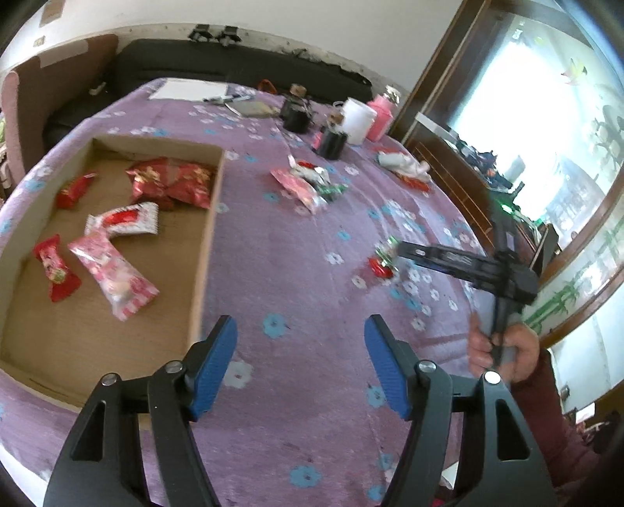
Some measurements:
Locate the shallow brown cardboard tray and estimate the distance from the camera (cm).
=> column 206, row 250, 17.6cm
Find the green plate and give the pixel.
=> no green plate in view
